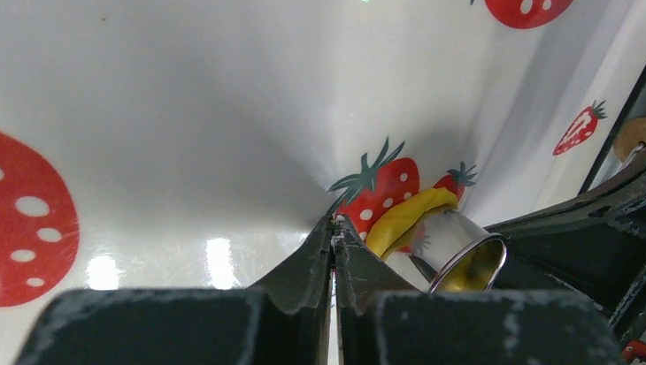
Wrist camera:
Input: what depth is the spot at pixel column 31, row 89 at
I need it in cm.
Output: 8
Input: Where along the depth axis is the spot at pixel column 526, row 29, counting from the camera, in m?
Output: 0.16
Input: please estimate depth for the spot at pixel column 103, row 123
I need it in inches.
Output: 4
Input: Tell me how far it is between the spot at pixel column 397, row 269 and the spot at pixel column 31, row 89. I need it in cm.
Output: 15
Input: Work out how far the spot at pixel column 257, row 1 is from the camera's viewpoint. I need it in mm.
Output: 96
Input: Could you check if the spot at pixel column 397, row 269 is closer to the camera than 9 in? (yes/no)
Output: yes
